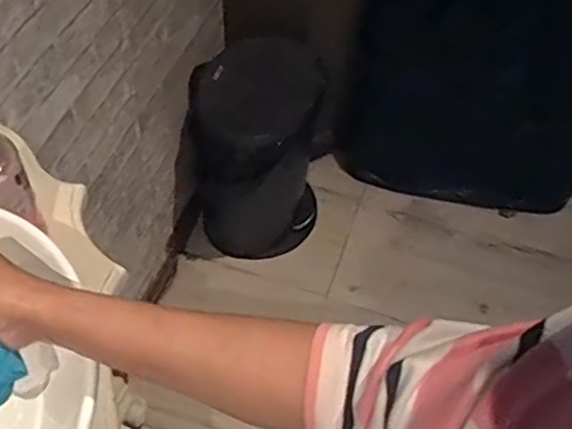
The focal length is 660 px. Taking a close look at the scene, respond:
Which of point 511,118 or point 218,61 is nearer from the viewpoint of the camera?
point 218,61

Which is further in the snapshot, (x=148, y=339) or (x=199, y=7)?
(x=199, y=7)

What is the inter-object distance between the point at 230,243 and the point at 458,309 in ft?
1.848

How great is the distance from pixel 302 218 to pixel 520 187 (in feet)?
1.995

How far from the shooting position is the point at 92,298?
436mm

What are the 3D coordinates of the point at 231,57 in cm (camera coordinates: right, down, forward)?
(-11.3, -32.4, 135.8)

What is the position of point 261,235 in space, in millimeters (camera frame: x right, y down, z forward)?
(-59, 51, 1618)

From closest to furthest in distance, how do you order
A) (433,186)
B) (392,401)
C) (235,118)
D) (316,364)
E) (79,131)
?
(392,401) → (316,364) → (79,131) → (235,118) → (433,186)

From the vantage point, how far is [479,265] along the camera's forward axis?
1625mm

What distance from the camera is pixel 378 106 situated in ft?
6.022

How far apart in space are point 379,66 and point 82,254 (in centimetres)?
129.2

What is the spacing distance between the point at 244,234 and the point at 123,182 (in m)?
0.456

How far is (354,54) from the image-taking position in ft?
6.086

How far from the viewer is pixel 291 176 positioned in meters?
1.710

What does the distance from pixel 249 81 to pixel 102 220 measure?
0.415 m

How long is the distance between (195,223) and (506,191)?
85.4cm

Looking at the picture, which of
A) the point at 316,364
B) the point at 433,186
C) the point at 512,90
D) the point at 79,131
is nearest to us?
the point at 316,364

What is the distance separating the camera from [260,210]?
1.639 m

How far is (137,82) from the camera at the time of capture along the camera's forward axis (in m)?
1.158

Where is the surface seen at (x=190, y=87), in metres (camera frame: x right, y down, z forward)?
(-0.209, -0.279, 1.441)

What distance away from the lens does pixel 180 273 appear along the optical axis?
157.9 centimetres

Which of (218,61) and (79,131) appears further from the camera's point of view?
(218,61)

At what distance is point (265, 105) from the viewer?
1.338 m
